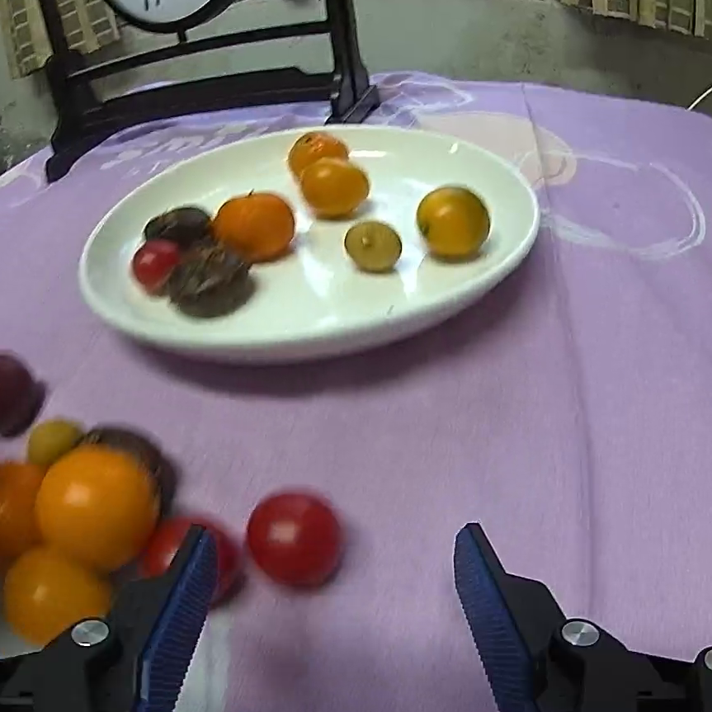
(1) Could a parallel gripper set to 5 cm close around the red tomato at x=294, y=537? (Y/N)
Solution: Y
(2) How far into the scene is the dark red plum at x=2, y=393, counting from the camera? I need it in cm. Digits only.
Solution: 20.0
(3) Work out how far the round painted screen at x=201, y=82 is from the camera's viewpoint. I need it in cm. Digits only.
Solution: 43.9
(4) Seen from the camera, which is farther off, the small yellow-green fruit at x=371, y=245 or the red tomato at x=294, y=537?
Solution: small yellow-green fruit
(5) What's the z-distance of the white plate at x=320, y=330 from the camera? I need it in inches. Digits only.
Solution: 7.0
